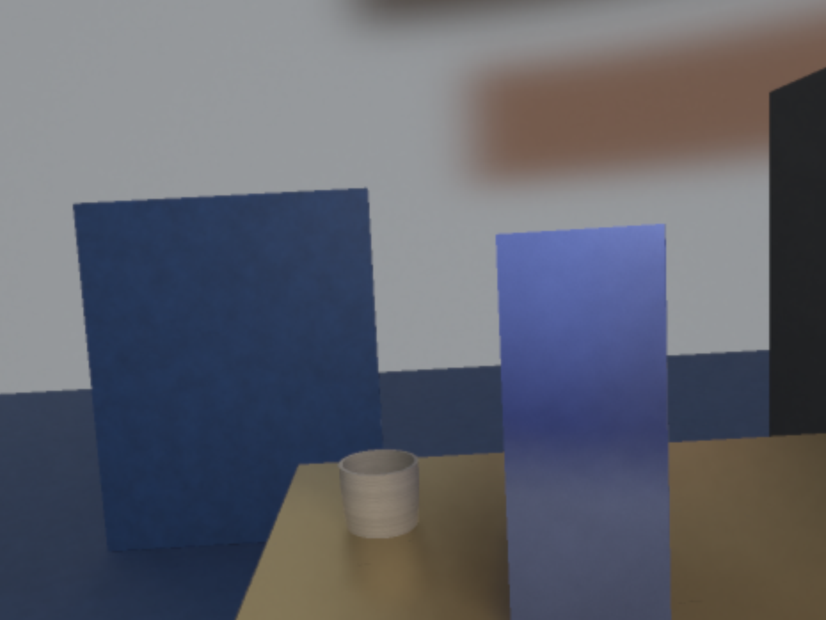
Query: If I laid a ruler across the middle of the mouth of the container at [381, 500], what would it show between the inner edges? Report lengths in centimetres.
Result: 5 centimetres
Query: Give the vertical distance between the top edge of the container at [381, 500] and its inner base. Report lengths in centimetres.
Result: 4 centimetres
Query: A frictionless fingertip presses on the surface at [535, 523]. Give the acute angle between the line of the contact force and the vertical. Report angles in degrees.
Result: 90°
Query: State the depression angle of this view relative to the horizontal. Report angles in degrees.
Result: 5°
